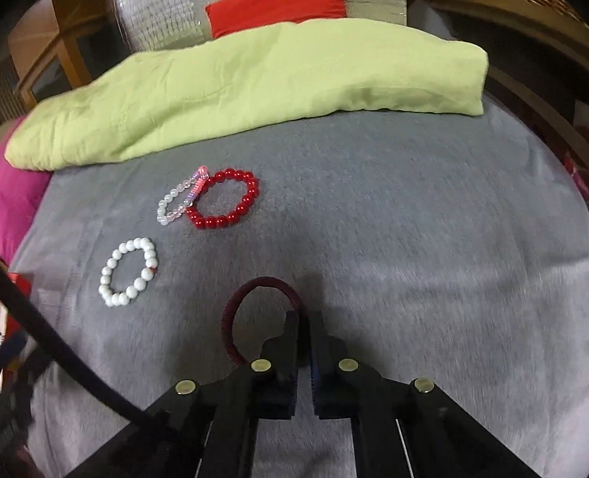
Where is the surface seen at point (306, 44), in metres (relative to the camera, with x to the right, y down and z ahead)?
(0.013, -0.252, 0.240)

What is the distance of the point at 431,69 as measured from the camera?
0.639ft

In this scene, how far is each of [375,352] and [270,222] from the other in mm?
112

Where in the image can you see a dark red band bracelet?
[253,288]

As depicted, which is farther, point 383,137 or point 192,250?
point 383,137

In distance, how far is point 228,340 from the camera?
122mm

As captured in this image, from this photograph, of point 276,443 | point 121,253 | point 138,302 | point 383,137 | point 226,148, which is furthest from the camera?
point 226,148

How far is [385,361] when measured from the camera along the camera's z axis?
112mm

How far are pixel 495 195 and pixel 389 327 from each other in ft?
0.534

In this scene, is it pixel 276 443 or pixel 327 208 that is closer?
pixel 276 443

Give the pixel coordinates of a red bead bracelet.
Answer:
(225, 198)

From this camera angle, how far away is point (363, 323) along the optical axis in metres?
0.126

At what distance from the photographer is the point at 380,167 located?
19.3cm

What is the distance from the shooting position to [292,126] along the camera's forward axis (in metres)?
0.248

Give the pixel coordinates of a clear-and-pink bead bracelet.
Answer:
[180,200]

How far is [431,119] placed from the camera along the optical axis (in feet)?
0.774

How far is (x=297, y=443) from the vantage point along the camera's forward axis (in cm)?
9.2

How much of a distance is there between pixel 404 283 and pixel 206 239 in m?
0.141

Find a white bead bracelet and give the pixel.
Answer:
(129,272)

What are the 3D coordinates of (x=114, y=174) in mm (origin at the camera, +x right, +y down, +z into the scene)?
(-264, -99, 279)

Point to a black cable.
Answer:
(58,347)
